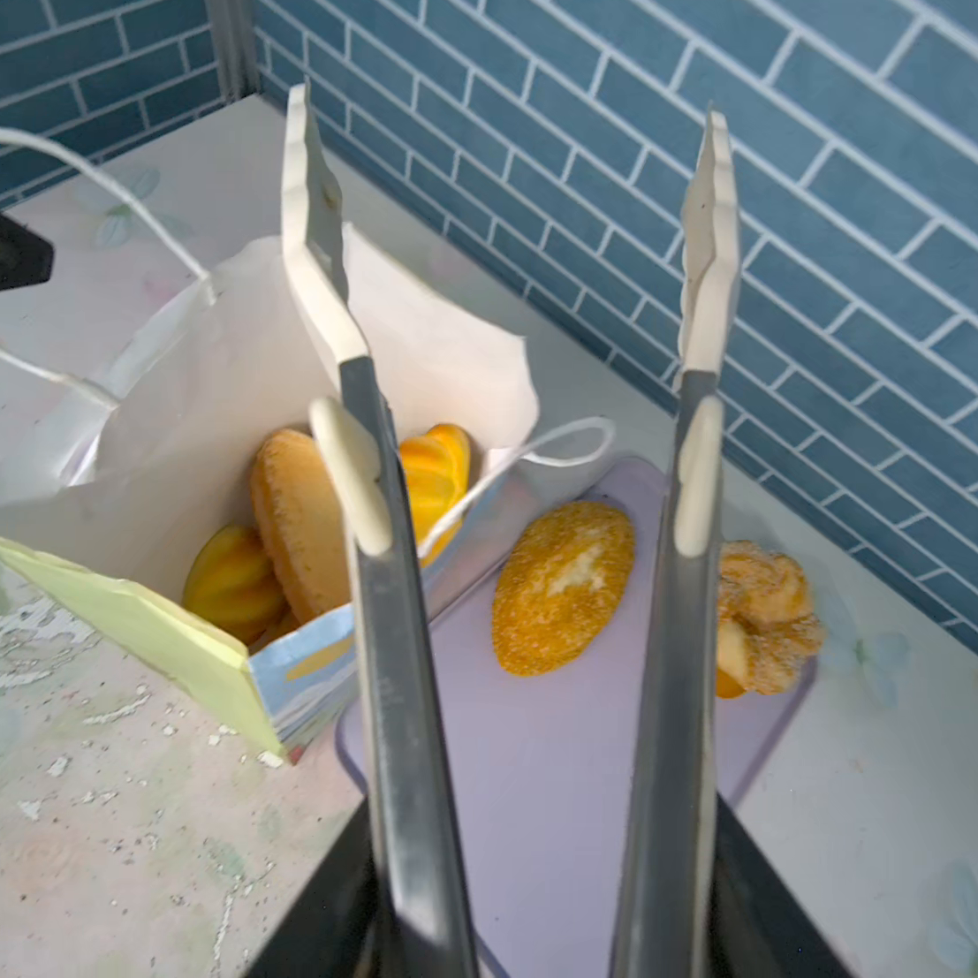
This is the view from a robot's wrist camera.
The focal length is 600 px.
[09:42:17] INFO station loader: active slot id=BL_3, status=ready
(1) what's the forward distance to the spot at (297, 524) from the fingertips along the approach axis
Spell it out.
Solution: Twenty-six centimetres
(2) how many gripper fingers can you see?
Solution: two
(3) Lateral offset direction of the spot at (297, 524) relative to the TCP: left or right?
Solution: Left
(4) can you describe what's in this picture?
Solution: a two-fingered gripper reaches over a counter with bread on a purple tray and an open paper bag with more food inside, against a blue tiled wall.
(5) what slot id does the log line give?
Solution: BL_3
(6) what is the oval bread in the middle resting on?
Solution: it's resting on a flat light purple tray or board.
